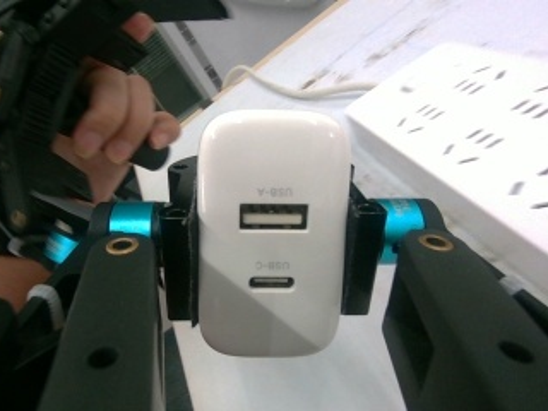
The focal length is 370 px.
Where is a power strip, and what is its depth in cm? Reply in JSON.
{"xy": [473, 124], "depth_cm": 19.3}
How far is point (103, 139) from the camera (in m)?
0.182
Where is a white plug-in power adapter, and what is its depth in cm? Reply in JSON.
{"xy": [274, 161], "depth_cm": 8.2}
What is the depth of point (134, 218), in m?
0.091
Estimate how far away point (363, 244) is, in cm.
8.8
